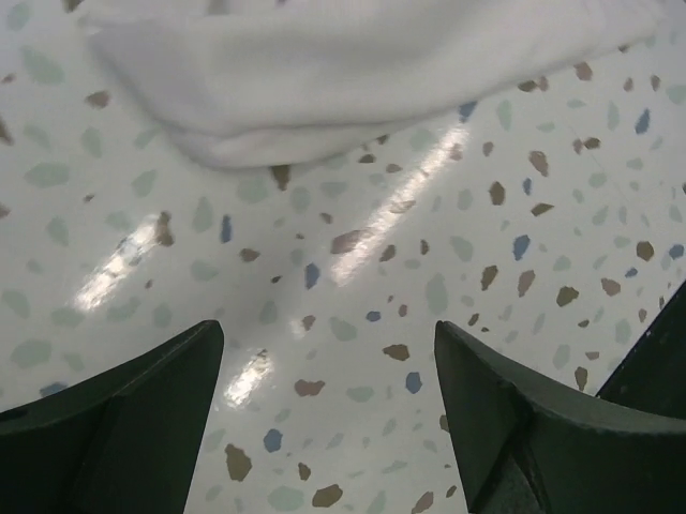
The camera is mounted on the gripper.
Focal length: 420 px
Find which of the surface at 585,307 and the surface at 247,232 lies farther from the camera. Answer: surface at 585,307
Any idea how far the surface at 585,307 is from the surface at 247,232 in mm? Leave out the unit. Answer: 255
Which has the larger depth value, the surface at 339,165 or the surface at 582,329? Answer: surface at 582,329
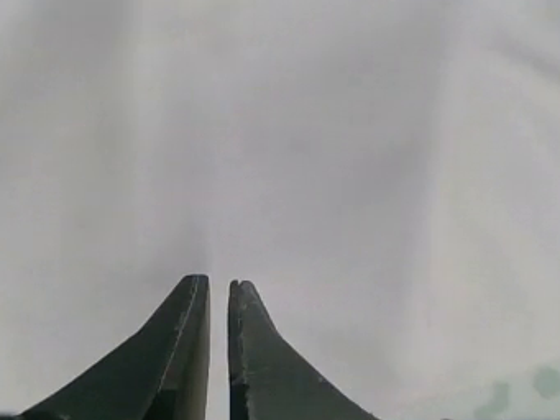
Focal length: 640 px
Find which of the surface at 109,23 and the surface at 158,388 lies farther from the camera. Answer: surface at 109,23
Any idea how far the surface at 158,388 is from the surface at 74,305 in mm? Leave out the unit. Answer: 118
